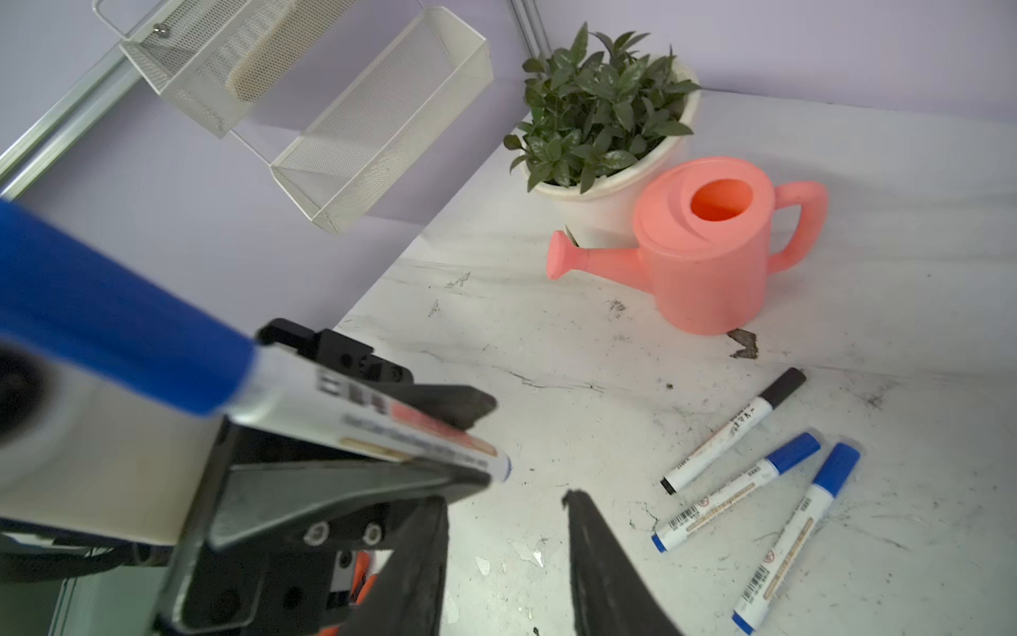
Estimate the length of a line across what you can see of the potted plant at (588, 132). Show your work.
True size: about 13.6 cm
Edge pixels: (531, 117), (685, 158)
Size in pixels = sqrt((685 - 531)^2 + (158 - 117)^2) = 159 px
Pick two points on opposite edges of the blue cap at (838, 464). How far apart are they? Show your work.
True size: about 3.3 cm
Edge pixels: (824, 488), (850, 446)
Size in pixels = sqrt((850 - 824)^2 + (488 - 446)^2) = 49 px
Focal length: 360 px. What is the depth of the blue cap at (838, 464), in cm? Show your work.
Distance = focal length * true size / size in pixels = 360 * 3.3 / 49 = 24.2 cm
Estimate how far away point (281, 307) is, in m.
0.642
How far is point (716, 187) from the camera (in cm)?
27.8
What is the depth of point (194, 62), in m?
0.335
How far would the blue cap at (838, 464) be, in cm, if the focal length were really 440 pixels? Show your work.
Distance = focal length * true size / size in pixels = 440 * 3.3 / 49 = 29.6 cm
